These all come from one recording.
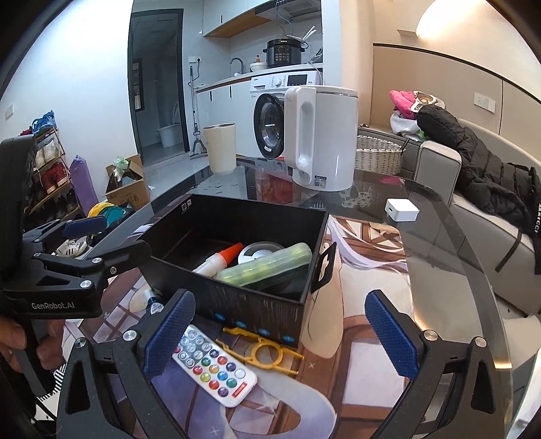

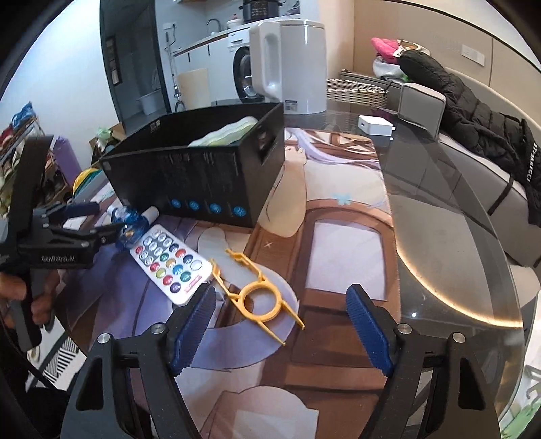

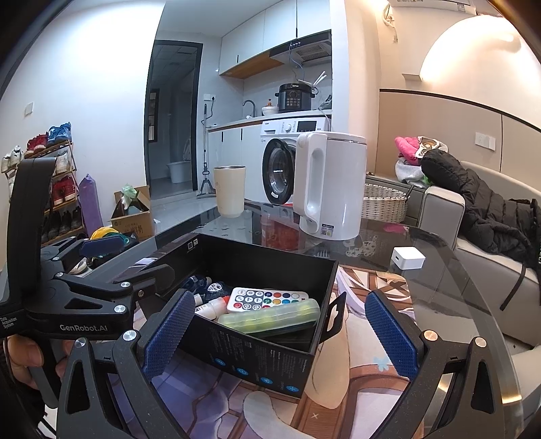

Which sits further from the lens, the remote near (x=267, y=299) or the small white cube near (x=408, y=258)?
the small white cube
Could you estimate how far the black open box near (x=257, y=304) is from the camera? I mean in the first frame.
~0.14 m
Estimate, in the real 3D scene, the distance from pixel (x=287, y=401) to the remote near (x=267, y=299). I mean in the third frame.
~0.11 m
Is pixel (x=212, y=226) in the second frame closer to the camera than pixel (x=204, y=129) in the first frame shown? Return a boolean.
true
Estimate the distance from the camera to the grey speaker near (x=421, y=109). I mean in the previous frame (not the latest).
~0.55 m
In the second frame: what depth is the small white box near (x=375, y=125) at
~0.30 m
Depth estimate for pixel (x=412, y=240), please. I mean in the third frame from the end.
~0.29 m
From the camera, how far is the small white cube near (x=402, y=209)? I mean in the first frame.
~0.32 m
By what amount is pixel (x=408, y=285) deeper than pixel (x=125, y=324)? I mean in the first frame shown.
~0.05 m
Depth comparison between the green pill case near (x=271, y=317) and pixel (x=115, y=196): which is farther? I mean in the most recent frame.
pixel (x=115, y=196)
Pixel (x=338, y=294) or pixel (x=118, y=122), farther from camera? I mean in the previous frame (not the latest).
pixel (x=118, y=122)
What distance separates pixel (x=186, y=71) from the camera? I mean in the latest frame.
~2.67 m
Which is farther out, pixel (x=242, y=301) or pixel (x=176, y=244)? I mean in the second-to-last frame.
pixel (x=176, y=244)
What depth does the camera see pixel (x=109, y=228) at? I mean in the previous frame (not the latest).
~0.14 m
